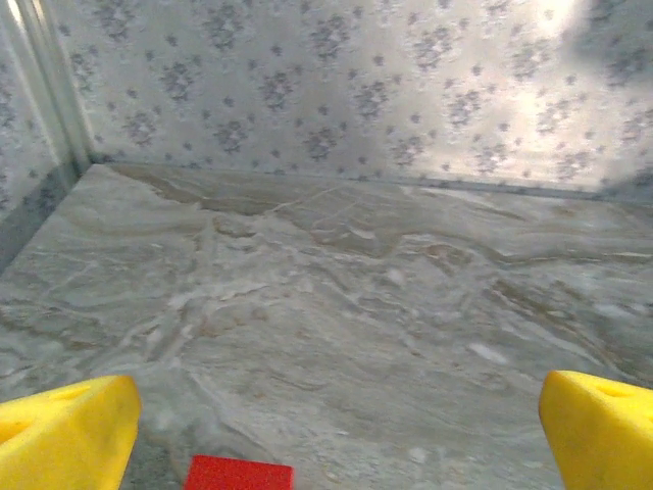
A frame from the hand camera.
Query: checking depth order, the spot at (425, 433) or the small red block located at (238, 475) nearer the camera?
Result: That would be the small red block located at (238, 475).
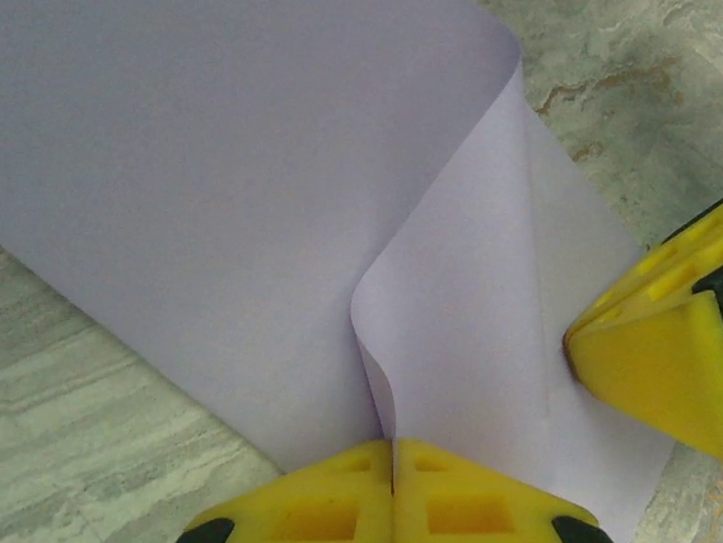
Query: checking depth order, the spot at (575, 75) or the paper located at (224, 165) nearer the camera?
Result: That would be the paper located at (224, 165).
